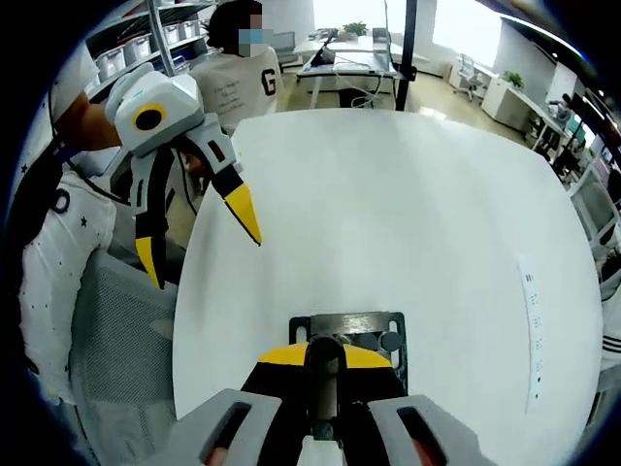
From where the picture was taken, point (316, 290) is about 25.3 cm away.
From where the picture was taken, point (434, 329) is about 21.8 cm away.
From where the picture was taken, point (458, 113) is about 195.6 cm away.
